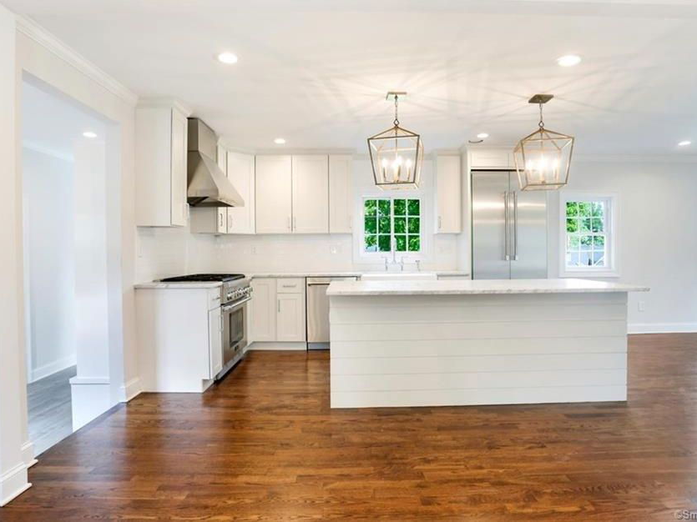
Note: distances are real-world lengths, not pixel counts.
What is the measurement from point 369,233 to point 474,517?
14.2 feet

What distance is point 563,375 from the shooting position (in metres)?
3.36

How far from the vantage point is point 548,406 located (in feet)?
10.8

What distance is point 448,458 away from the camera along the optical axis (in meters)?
2.45

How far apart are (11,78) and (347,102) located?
2336 mm

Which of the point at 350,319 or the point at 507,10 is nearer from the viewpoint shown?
the point at 507,10

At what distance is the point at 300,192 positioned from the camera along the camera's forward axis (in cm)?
555

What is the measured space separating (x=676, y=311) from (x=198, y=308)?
6.19 meters

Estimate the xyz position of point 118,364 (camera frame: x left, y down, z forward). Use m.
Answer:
(1.83, 0.83, 3.51)

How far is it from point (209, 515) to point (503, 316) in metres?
2.37

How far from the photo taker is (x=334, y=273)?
536cm

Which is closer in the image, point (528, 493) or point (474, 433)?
point (528, 493)

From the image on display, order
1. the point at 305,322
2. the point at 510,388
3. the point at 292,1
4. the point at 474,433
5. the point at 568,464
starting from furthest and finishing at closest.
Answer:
the point at 305,322 > the point at 510,388 > the point at 474,433 > the point at 568,464 > the point at 292,1

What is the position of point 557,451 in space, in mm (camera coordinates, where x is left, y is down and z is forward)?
(-1214, 1108, 2518)

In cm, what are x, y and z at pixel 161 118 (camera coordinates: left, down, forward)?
(158, -120, 374)

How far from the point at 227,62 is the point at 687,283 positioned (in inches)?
254

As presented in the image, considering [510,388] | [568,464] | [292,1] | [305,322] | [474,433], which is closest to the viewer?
[292,1]

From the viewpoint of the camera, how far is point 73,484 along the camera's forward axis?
228 centimetres

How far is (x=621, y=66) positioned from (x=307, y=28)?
2205mm

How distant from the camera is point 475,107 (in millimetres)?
3903

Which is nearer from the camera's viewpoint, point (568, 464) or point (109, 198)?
point (568, 464)

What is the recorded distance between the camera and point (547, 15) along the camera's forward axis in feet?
7.24

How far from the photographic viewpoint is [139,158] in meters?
3.72
